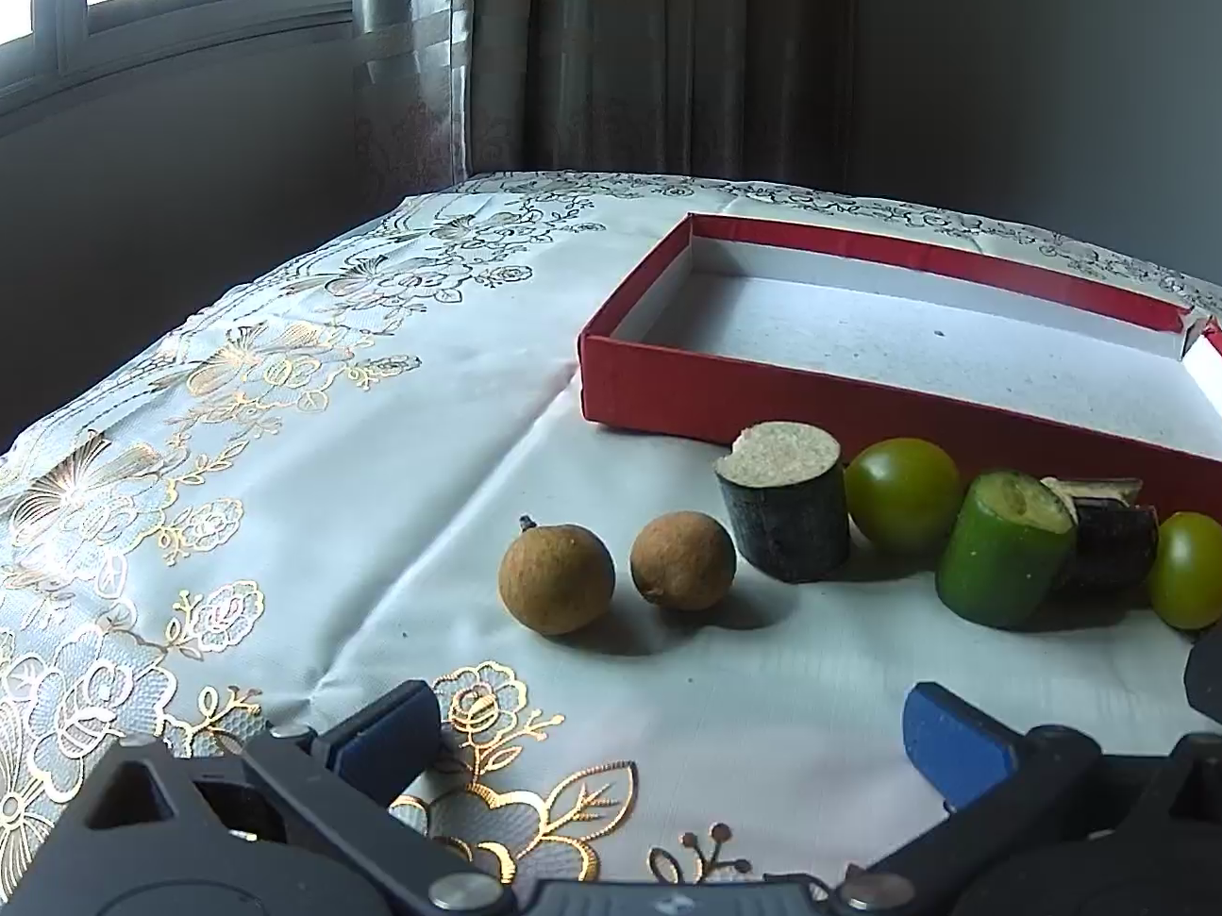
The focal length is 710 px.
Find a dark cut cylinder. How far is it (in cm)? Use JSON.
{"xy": [778, 474], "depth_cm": 18.2}
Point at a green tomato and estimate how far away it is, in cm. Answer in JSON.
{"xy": [1198, 563], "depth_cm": 16.4}
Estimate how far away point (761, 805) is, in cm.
13.3
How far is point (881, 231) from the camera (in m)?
0.496
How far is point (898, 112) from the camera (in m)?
1.101
